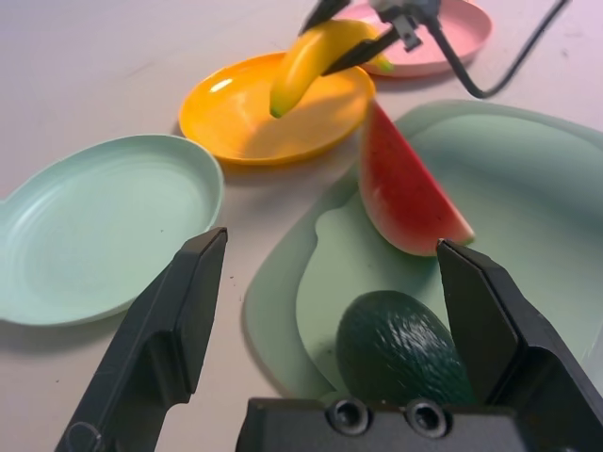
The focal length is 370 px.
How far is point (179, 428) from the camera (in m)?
0.212
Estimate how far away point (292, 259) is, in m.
0.275
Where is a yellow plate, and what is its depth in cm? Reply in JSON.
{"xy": [224, 115], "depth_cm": 39.0}
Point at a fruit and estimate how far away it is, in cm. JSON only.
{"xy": [399, 358], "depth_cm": 15.9}
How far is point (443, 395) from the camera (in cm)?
15.7
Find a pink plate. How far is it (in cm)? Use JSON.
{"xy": [465, 23], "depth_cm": 45.1}
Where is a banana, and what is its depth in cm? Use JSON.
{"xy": [318, 47], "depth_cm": 30.9}
